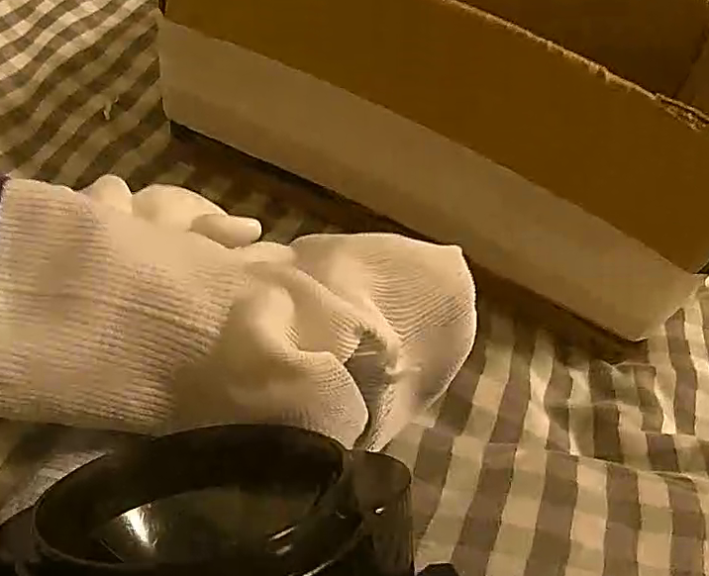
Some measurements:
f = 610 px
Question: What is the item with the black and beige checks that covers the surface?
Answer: It is a checked cloth.

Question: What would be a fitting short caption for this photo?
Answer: White knit glove beside a cardboard box

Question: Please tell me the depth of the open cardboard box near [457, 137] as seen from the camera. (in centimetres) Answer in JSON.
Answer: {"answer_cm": 19.1}

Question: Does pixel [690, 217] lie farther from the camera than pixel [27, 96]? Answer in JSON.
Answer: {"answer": false}

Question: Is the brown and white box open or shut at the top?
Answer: Open at the top

